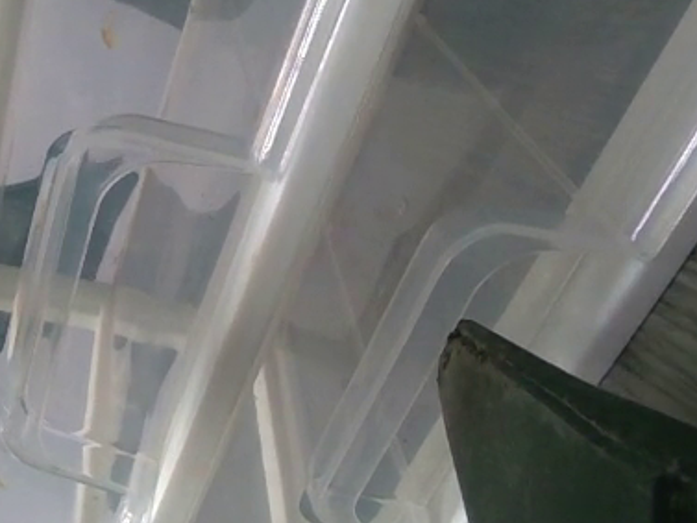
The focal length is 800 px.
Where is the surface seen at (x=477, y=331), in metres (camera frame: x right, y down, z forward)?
(0.021, 0.012, 0.139)

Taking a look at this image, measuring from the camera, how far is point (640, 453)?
89 millimetres

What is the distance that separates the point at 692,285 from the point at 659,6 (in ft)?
0.167

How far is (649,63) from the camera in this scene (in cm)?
15.9

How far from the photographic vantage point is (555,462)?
4.11 inches

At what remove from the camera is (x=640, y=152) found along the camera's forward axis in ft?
0.523

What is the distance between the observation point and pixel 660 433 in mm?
96

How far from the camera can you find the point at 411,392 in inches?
7.31

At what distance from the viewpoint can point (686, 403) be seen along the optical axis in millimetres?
142

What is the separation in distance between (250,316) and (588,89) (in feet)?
0.260

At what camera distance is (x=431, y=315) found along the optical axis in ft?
0.582

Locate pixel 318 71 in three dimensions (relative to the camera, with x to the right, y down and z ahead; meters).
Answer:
(-0.005, -0.029, 0.120)

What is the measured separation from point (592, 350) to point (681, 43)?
0.191ft

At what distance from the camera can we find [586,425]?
0.322ft

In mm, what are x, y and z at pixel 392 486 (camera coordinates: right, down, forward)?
(10, 54, 199)

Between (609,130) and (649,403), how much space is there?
52mm
